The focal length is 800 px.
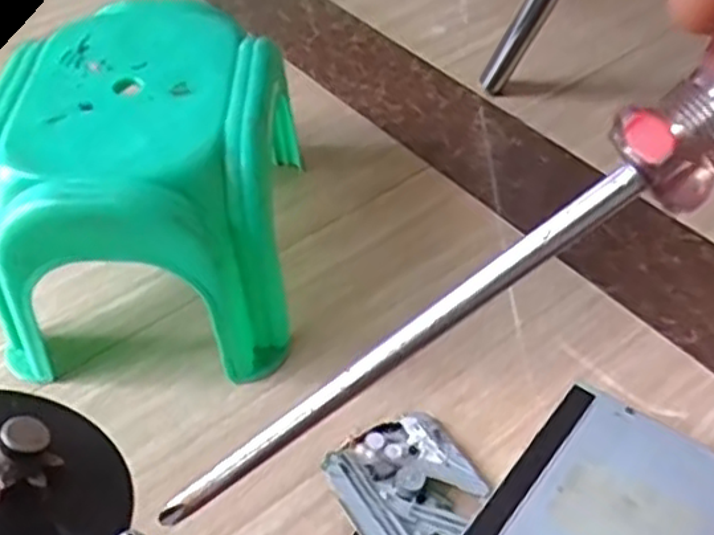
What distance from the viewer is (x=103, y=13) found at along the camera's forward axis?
762mm

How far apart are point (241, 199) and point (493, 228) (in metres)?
0.332

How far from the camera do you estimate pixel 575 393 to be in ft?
2.058

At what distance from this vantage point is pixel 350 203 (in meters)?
0.951

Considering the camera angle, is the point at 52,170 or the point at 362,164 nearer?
the point at 52,170

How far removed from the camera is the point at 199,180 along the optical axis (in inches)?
25.38

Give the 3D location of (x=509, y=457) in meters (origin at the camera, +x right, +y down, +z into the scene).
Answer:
(0.131, 0.163, 0.690)

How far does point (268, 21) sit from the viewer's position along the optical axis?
3.638ft

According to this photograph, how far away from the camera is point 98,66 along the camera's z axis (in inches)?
28.43

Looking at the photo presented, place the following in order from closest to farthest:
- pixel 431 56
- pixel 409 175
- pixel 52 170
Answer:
1. pixel 52 170
2. pixel 409 175
3. pixel 431 56

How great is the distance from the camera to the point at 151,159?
643 mm

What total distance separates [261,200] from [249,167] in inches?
1.30

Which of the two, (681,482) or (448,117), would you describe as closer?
(681,482)

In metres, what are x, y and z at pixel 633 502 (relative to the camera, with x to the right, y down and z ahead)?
(0.194, 0.165, 0.565)

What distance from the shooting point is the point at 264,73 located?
0.713 meters

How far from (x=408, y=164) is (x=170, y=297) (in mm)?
310

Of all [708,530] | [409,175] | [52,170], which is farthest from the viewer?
[409,175]

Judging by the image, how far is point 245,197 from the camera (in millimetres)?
668

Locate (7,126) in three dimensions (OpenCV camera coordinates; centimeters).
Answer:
(-29.4, -11.9, 67.0)

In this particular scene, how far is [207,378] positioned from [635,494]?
0.395 m

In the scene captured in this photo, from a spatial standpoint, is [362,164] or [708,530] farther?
[362,164]

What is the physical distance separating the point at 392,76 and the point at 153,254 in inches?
19.66

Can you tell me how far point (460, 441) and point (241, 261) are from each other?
0.828 feet
